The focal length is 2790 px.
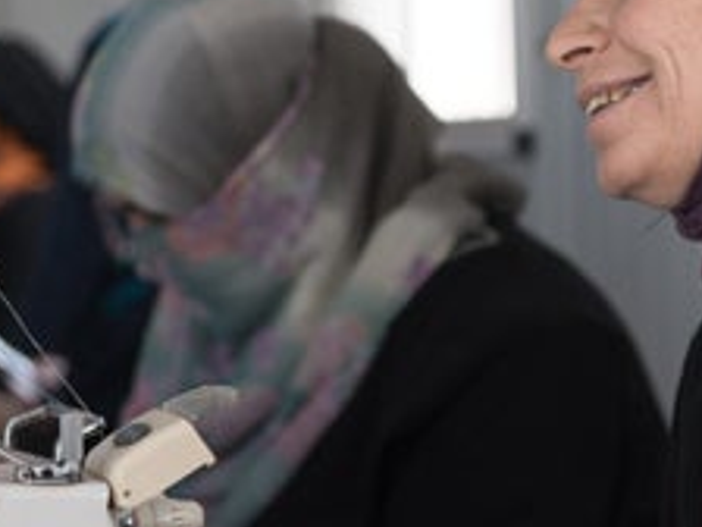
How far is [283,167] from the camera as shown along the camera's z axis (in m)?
3.04

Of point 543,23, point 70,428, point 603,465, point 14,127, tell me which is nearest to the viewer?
point 70,428

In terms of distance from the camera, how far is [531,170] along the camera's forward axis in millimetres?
4123

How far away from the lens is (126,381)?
13.7ft

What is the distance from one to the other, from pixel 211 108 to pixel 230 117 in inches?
1.0

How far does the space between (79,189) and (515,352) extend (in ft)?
6.17

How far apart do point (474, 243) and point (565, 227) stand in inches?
44.1

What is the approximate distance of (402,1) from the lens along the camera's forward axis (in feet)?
15.6

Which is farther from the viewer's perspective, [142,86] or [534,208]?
[534,208]

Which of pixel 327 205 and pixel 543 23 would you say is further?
pixel 543 23

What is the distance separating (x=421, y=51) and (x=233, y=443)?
1719mm

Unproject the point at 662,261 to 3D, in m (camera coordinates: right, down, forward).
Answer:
(0.41, 0.00, 3.66)

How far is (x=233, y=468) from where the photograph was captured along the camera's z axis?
3.03m

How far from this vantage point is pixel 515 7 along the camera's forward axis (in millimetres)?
4070

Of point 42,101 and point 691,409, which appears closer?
point 691,409

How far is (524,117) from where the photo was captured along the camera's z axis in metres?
4.13

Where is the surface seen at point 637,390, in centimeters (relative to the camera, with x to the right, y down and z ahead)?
(28, 13, 277)

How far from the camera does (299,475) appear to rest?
9.43ft

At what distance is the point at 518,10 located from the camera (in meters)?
4.05

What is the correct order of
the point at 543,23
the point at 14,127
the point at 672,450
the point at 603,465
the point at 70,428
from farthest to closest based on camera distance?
the point at 14,127
the point at 543,23
the point at 603,465
the point at 672,450
the point at 70,428

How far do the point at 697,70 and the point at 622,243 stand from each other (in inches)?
84.4

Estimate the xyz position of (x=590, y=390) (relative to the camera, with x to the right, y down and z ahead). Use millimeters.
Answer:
(234, 124, 2740)

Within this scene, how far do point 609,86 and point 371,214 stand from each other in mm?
1359
